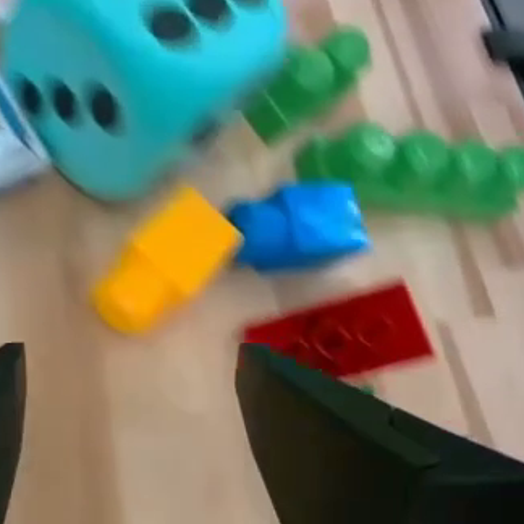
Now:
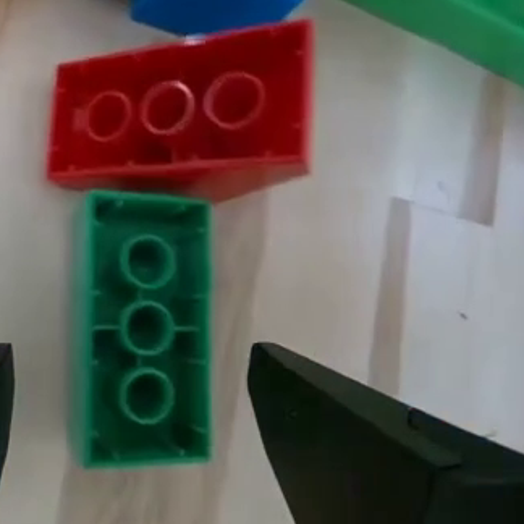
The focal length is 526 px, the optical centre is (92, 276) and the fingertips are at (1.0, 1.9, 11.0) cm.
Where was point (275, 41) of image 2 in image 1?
[389, 294]
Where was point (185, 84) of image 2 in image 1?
[337, 325]
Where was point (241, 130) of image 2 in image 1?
[384, 345]
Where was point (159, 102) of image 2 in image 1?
[326, 340]
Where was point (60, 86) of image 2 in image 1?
[250, 338]
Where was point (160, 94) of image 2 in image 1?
[327, 335]
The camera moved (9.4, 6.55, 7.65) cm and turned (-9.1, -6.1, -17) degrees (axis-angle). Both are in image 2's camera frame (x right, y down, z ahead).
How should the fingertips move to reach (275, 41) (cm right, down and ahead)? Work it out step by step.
Same point in image 1: (389, 294)
Lens distortion: small
Without the rotation = (389, 294) rotated by (9.1, 6.1, 17) degrees = (458, 310)
Disparity in y = 310 - 41 = 269 px
Pixels from centre = 310 - 276 = 34 px
Depth = (focal length × move down - pixels from centre × move ahead) / disparity = (526 × 6.55 - 34 × 7.65) / 269 = (3445.3 - 260.1) / 269 = 3185.2 / 269 = 11.8 cm
Right of the camera = (x - centre x) × depth / focal length = (275 - 92) × 11.8 / 526 = 4.1 cm
Down from the camera = (y - centre y) × depth / focal length = (41 - 276) × 11.8 / 526 = -5.3 cm
Offset = (right, down, depth) - fingertips = (4.1, -5.3, 11.8) - (1.0, 1.9, 11.0) = (3.1, -7.2, 0.8) cm
Is that point where the fingertips would close? no
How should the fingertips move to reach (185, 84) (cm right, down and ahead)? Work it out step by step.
Same point in image 1: (337, 325)
Lens distortion: small
Without the rotation = (337, 325) rotated by (9.1, 6.1, 17) degrees = (390, 324)
Disparity in y = 324 - 84 = 240 px
Pixels from centre = 324 - 276 = 48 px
Depth = (focal length × move down - pixels from centre × move ahead) / disparity = (526 × 6.55 - 48 × 7.65) / 240 = (3445.3 - 367.2) / 240 = 3078.1 / 240 = 12.8 cm
Right of the camera = (x - centre x) × depth / focal length = (185 - 92) × 12.8 / 526 = 2.3 cm
Down from the camera = (y - centre y) × depth / focal length = (84 - 276) × 12.8 / 526 = -4.7 cm
Offset = (right, down, depth) - fingertips = (2.3, -4.7, 12.8) - (1.0, 1.9, 11.0) = (1.3, -6.6, 1.8) cm
Is that point where the fingertips would close? no
